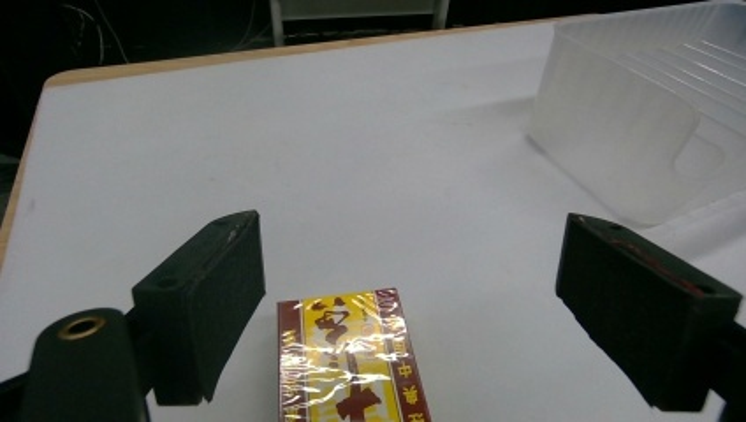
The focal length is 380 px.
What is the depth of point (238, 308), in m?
0.084
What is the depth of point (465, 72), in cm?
41.2
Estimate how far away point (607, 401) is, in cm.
18.4
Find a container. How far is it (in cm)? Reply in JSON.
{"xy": [637, 125], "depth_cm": 23.3}
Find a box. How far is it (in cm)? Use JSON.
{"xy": [349, 364], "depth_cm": 16.5}
